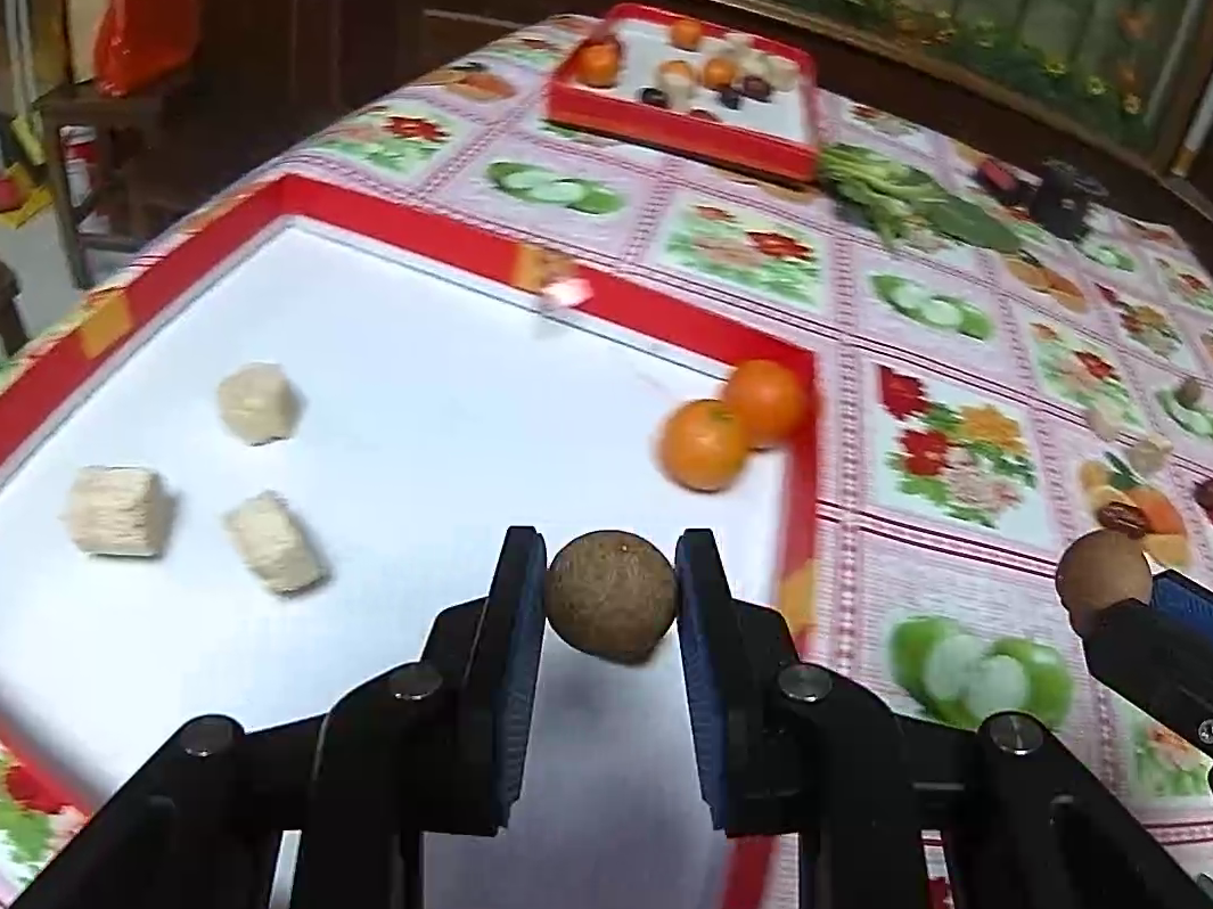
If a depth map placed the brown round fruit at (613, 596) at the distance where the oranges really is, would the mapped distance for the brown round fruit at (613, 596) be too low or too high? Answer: too high
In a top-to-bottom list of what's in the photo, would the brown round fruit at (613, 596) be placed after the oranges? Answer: yes
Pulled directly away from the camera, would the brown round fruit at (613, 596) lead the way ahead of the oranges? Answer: no
